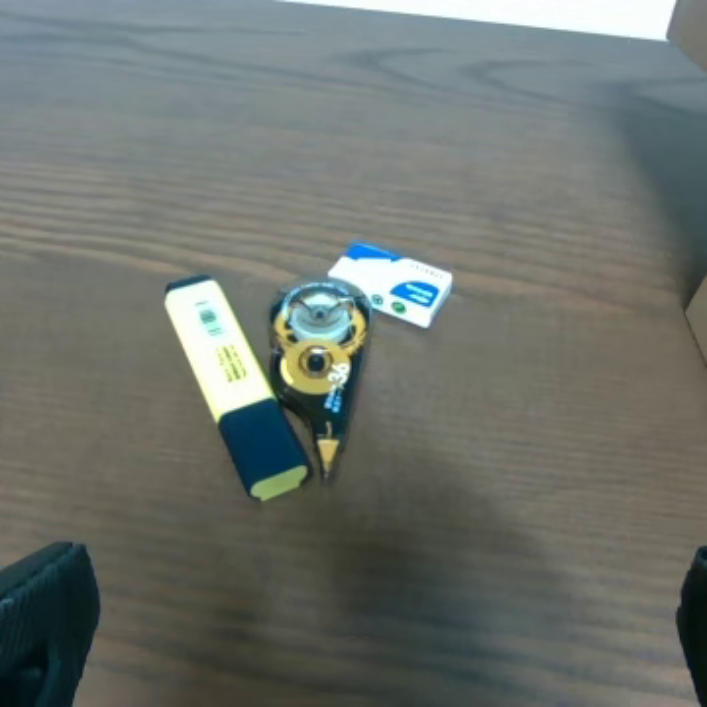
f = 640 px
### Hey, how wide's the yellow highlighter in millimetres?
Approximately 24 millimetres

